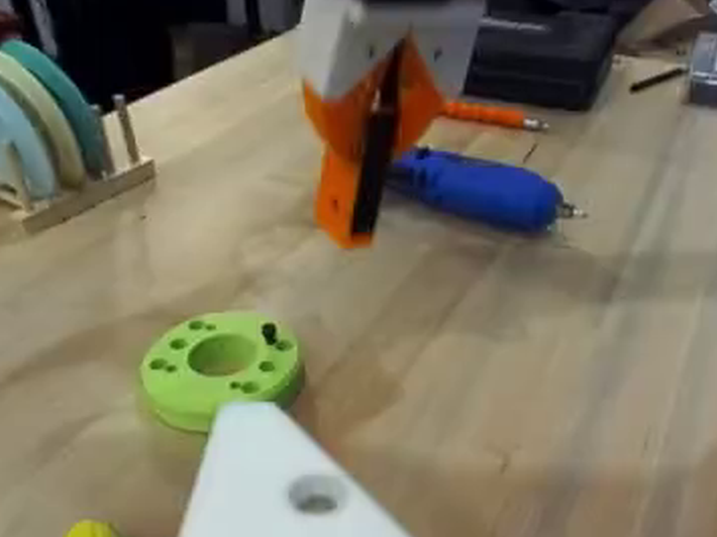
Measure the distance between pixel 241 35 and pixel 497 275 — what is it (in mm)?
2106

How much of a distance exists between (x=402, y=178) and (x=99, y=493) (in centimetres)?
33.6

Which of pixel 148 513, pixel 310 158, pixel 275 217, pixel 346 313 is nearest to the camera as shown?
pixel 148 513

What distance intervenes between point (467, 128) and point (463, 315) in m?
0.319

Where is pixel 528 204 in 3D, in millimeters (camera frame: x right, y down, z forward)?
(125, -47, 536)

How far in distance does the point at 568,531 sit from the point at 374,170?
0.691 ft

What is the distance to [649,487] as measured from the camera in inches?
13.83

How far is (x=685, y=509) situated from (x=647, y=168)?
391 millimetres

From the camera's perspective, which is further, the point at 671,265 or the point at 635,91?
the point at 635,91

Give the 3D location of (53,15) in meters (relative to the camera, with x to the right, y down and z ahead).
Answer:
(-0.962, -0.800, 2.468)

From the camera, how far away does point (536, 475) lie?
0.361m

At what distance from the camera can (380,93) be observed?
384 mm

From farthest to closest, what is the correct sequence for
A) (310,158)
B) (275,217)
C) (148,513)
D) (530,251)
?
(310,158) > (275,217) > (530,251) > (148,513)

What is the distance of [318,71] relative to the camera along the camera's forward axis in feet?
1.148

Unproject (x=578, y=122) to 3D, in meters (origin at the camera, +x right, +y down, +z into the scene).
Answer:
(0.226, -0.150, 0.749)

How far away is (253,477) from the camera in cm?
15.9

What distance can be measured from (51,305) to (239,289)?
122mm

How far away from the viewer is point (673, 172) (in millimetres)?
645

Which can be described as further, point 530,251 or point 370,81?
point 530,251

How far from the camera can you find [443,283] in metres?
0.510

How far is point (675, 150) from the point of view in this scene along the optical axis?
68.7 cm

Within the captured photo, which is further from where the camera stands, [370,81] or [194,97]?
[194,97]

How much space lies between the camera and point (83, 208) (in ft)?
2.004
